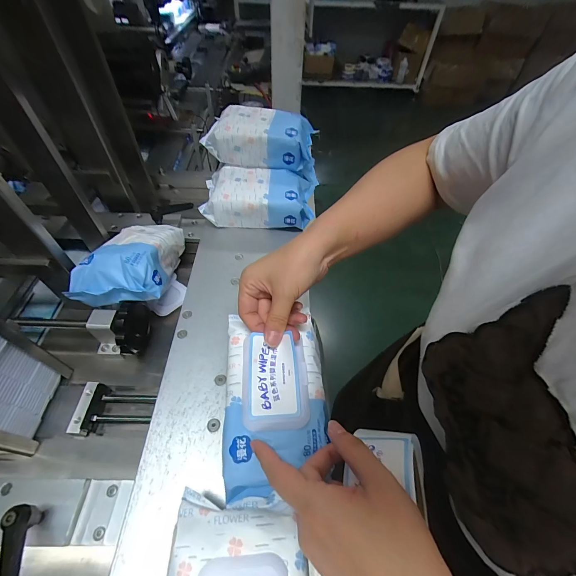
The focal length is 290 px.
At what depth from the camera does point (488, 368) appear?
0.191 metres

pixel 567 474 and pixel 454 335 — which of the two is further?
pixel 454 335

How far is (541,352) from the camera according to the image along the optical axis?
17.3 cm

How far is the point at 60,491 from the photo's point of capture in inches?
10.89

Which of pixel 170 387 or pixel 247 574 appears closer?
pixel 247 574

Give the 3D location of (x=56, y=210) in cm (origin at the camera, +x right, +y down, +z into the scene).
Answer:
(-33.6, -11.3, 42.3)

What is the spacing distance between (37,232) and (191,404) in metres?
0.263

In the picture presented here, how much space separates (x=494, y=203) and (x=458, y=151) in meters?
0.094

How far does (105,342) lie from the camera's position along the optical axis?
0.402 meters

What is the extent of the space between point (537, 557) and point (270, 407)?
18.8 cm

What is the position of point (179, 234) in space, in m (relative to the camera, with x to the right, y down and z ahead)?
(-0.173, -0.085, 0.466)

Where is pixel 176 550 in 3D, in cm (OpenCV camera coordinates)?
(-8.0, 18.8, 21.0)

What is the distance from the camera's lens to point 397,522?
6.82 inches

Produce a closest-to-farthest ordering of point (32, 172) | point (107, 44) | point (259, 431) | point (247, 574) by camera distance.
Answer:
1. point (247, 574)
2. point (259, 431)
3. point (32, 172)
4. point (107, 44)

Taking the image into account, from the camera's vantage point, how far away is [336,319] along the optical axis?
62.16 inches

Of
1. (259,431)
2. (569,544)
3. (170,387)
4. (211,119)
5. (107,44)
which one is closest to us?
(569,544)

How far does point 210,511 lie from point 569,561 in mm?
218

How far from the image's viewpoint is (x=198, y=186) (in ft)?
2.112

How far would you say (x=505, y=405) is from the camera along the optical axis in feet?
0.586

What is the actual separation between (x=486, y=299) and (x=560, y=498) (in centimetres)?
11.5

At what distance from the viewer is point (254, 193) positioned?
0.470 metres

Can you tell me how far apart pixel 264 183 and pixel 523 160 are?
34.7 centimetres

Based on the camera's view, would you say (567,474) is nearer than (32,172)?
Yes
